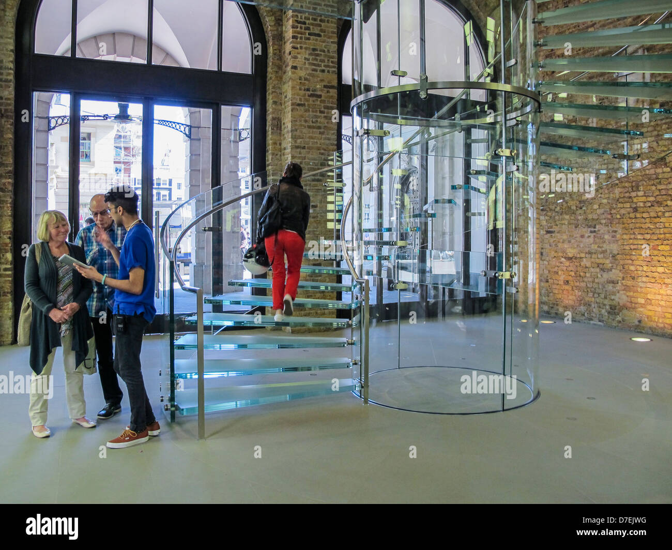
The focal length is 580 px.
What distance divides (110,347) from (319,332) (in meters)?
3.41

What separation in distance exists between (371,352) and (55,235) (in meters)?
2.68

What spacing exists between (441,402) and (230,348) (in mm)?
1641

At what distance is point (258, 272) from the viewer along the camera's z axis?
4508 mm

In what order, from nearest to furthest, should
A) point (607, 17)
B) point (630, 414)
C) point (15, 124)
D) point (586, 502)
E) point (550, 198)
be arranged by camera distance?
point (586, 502) < point (630, 414) < point (607, 17) < point (15, 124) < point (550, 198)

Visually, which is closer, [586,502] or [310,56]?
[586,502]

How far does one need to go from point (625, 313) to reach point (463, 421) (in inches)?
193

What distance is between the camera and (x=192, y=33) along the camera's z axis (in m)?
7.45

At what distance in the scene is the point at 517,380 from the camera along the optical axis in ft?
14.9

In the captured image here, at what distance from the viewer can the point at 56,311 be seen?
11.7 ft

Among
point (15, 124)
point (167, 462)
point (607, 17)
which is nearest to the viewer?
point (167, 462)

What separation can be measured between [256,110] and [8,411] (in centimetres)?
500

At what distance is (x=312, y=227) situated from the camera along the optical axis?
5.54 m

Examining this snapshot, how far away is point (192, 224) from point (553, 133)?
11.9 feet

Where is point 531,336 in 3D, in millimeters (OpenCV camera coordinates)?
(1527, 479, 4527)

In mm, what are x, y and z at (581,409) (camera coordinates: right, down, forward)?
(1804, 986, 4254)

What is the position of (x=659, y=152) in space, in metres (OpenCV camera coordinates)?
(3.26, -1.23, 5.83)

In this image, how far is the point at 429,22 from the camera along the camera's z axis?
4586mm

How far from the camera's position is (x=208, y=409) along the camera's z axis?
394 centimetres

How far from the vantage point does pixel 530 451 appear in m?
3.38

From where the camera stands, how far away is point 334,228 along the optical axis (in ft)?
18.3

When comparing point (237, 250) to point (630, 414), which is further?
point (237, 250)

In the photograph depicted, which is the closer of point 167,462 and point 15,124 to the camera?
point 167,462
